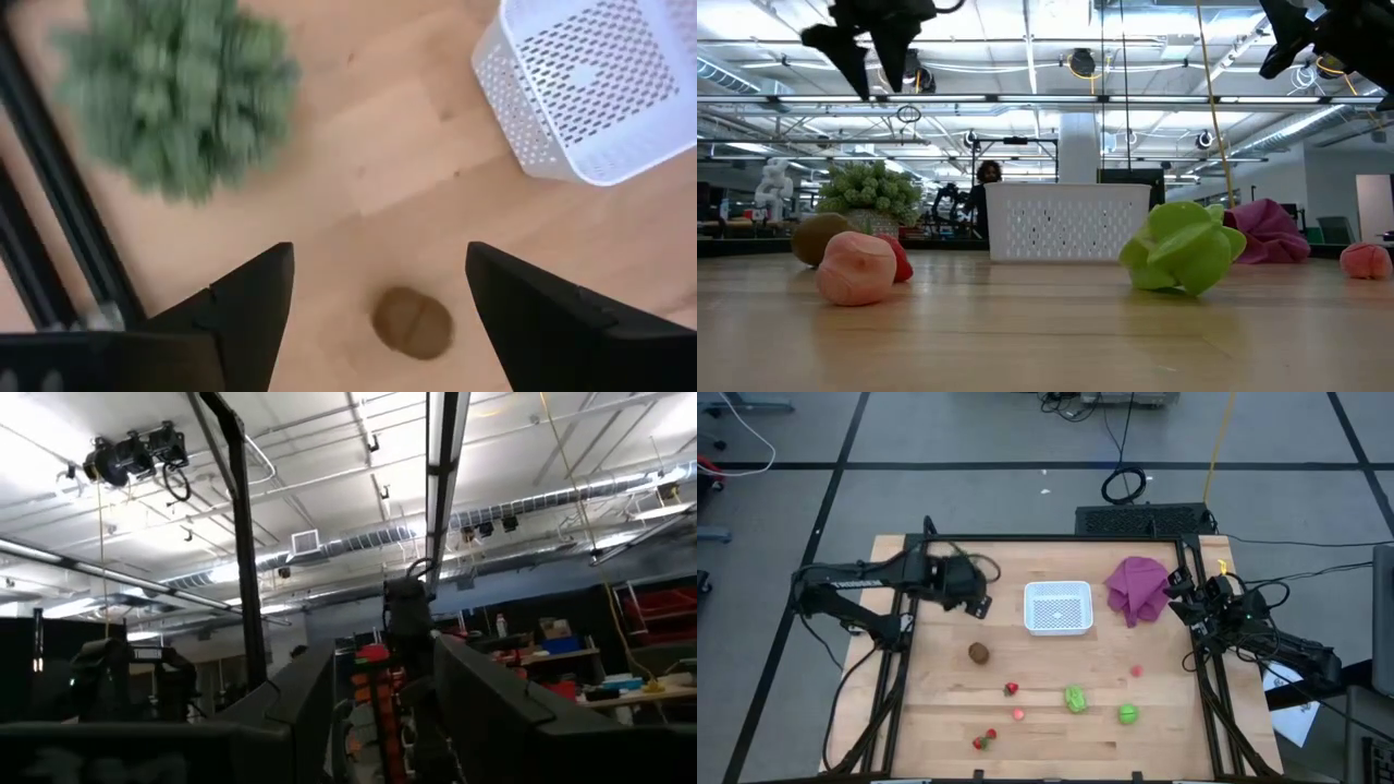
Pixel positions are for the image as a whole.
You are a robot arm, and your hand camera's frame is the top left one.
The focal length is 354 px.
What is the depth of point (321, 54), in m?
0.30
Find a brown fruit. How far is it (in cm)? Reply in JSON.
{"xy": [414, 325], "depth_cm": 30.7}
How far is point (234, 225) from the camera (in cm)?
30.4
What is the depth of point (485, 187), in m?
0.31
